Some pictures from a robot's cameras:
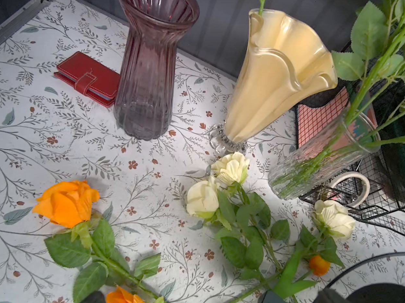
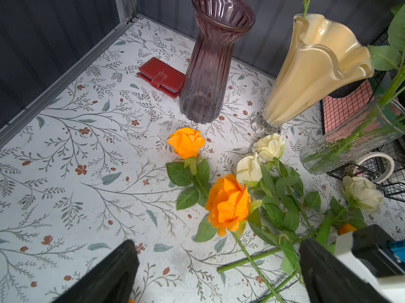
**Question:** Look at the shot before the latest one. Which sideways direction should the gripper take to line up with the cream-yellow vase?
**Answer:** Right

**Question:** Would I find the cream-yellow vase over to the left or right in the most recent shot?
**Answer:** Right

